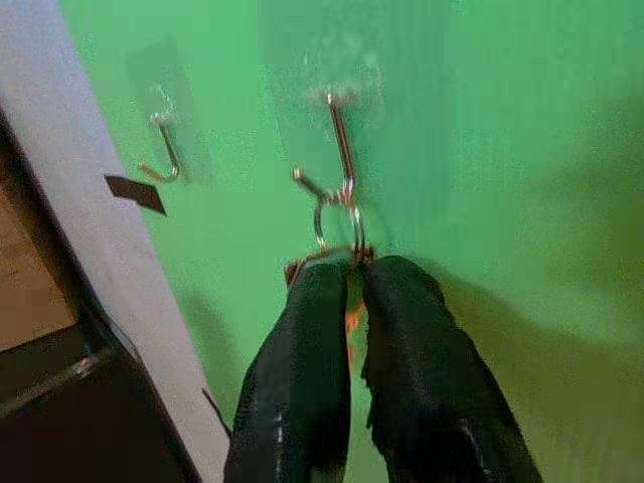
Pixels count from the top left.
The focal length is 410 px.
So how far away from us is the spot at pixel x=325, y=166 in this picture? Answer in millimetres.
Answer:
Looks like 111 mm.
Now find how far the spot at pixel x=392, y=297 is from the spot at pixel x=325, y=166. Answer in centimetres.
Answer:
Close to 4.4 cm.
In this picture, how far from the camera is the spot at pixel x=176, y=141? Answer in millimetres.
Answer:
Estimated at 173 mm.
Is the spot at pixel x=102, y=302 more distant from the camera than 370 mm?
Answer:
Yes.
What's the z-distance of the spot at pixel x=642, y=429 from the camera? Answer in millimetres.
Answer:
78 mm.
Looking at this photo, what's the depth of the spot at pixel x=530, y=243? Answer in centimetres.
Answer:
Somewhere near 7.8 cm.
